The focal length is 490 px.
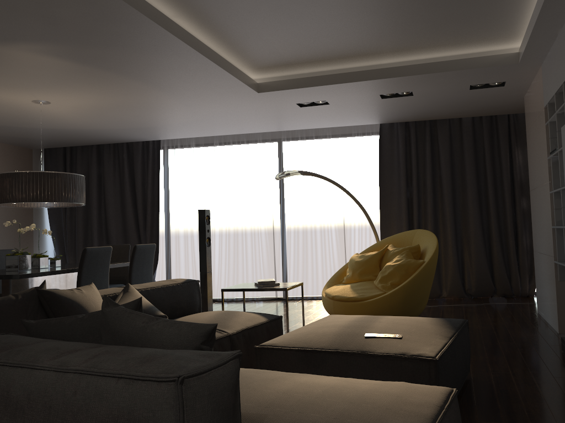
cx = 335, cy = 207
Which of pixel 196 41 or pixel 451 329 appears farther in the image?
pixel 196 41

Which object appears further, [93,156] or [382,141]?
[93,156]

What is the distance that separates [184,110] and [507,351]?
429cm

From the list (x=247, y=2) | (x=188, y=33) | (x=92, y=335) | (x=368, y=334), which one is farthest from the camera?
(x=188, y=33)

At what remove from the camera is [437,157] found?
688 centimetres

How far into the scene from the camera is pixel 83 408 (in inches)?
50.6

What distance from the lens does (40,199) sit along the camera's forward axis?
4.70 meters

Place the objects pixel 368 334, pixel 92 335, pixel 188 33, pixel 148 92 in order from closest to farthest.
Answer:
1. pixel 92 335
2. pixel 368 334
3. pixel 188 33
4. pixel 148 92

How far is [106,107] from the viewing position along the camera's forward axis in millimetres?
5390

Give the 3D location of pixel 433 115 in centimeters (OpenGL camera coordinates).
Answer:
(130, 121, -645)

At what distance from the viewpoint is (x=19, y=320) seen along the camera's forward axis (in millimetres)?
2537

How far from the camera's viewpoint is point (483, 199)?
679 cm

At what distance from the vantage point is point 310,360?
2.62 m

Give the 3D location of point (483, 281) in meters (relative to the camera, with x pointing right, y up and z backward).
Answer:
(2.04, -1.04, -6.73)

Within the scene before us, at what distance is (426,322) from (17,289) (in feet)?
12.9

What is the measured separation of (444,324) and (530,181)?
10.2 ft

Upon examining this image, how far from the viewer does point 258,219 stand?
24.7 feet

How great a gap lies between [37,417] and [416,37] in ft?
12.7

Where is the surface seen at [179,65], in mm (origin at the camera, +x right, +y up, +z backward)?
(-1351, 1216, -4184)

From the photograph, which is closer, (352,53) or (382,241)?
(352,53)

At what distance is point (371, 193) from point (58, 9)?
4.87m

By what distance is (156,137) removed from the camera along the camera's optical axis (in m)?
7.15

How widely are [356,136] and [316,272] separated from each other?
7.05 feet
